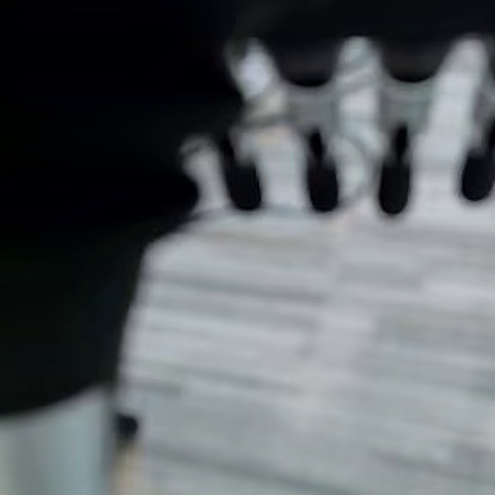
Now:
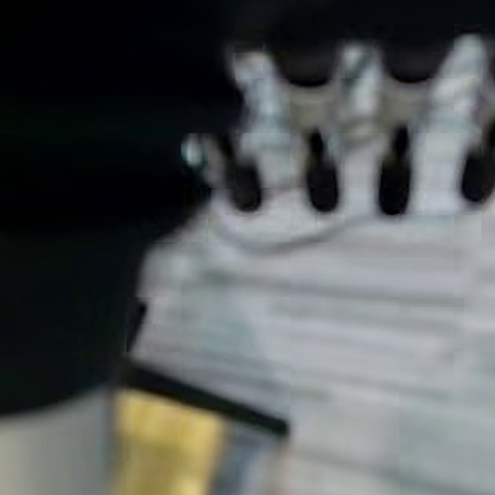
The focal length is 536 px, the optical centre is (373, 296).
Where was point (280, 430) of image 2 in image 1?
[129, 427]
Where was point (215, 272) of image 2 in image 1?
hidden
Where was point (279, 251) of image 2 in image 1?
hidden
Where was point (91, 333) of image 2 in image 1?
on the gripper
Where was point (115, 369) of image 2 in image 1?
on the gripper
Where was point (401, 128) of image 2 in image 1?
on the gripper
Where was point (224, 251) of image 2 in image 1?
hidden
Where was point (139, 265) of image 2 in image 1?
on the gripper
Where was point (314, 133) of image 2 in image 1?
on the gripper
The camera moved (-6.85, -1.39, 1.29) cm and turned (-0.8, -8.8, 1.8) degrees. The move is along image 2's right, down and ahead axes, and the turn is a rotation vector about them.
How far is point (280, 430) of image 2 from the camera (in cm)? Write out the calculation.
Match in image 1: (129, 427)
Lens distortion: small
Corrected for the turn = (129, 427) rotated by (0.8, 8.8, -1.8) degrees = (227, 418)
Parallax in x = 227 - 280 = -53 px
Pixels from centre = 227 - 373 = -146 px
Depth = (focal length * move right - pixels from centre * move ahead) / parallax = (536 * (-6.85) - (-146) * 1.29) / (-53) = (-3671.6 - (-188.34)) / (-53) = -3483.26 / (-53) = 65.7 cm
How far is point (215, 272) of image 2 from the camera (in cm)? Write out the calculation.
Match in image 1: hidden, so can't triangulate
Depth by eye ~ 83.4 cm
